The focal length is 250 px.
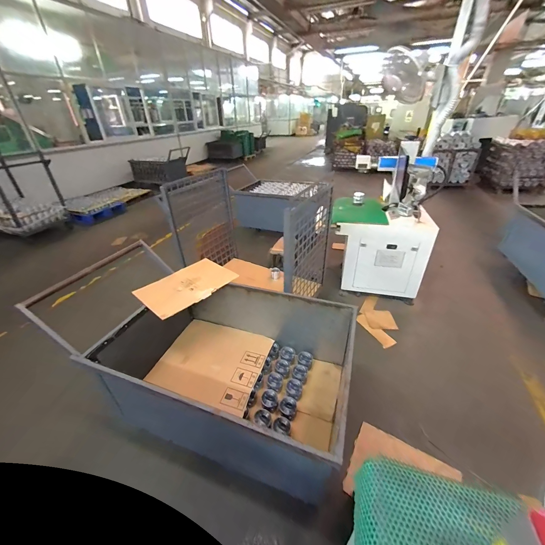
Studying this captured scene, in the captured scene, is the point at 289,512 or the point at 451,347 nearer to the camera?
the point at 289,512

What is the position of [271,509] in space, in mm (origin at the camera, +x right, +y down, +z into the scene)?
(-6, 994, 1051)

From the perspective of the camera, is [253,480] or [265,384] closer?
[253,480]

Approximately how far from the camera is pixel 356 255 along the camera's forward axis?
90.81 inches

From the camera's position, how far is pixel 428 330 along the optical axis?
7.219 feet

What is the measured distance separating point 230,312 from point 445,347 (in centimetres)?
175.5

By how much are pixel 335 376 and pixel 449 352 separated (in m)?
1.140

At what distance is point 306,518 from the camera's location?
3.614 ft

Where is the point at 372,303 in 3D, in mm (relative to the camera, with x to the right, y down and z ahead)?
(993, 303, 2475)

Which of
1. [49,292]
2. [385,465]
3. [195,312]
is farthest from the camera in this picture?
[195,312]

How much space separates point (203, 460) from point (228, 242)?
200.9 centimetres

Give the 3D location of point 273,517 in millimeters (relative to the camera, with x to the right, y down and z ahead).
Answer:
(2, 1026, 1050)

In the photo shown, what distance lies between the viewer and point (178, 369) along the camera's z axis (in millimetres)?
1461

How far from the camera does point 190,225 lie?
2234mm

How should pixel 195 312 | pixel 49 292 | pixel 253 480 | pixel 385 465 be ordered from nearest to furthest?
pixel 385 465
pixel 253 480
pixel 49 292
pixel 195 312

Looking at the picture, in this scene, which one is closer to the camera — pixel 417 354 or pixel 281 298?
pixel 281 298

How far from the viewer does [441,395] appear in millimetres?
1850

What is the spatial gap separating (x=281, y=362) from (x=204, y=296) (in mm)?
637

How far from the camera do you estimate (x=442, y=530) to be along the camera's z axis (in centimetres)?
56.2

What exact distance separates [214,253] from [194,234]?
0.351m

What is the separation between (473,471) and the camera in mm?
1323

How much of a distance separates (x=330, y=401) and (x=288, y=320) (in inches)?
20.46

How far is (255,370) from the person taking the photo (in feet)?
4.790
